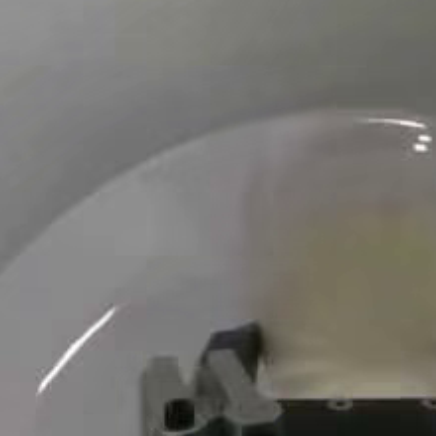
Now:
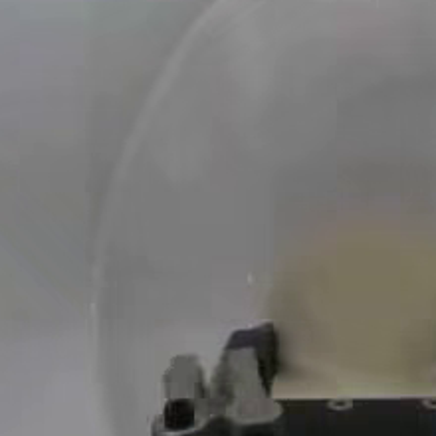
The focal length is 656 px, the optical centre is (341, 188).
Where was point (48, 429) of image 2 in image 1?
out of view
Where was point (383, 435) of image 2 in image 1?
on the gripper
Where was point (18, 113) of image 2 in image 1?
out of view
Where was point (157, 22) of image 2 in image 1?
out of view
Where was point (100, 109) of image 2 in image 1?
out of view
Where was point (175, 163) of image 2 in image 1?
out of view
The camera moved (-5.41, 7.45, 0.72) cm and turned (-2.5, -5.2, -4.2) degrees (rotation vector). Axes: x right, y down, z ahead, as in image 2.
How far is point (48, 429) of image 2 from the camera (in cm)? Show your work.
Same point in image 1: out of view, so can't triangulate
Depth ≈ 24.2 cm
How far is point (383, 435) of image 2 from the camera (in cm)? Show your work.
Same point in image 1: it moves with the camera, so can't triangulate
Depth ≈ 15.0 cm
